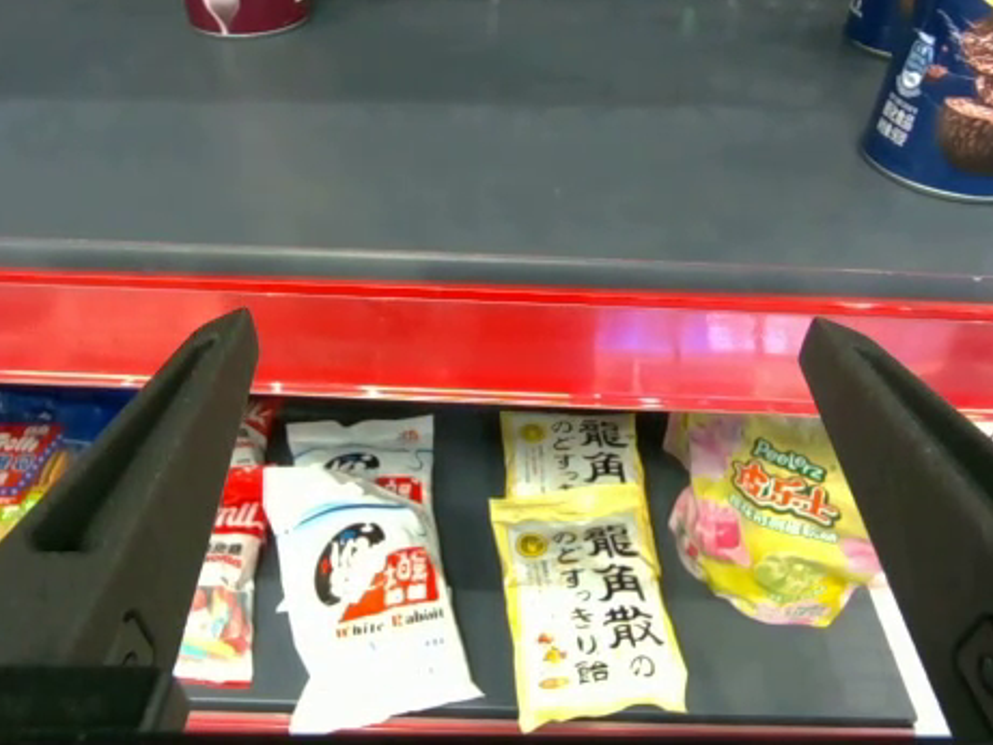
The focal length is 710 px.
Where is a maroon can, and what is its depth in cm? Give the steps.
Location: (246, 3)
Edges: (184, 3), (306, 3)
Apparent size = 306 - 184 = 122 px
True size ~ 5.3 cm
Depth = focal length * true size / apparent size = 710 * 5.3 / 122 = 30.8 cm
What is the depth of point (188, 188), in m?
0.223
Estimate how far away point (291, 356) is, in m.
0.199
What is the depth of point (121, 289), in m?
0.194
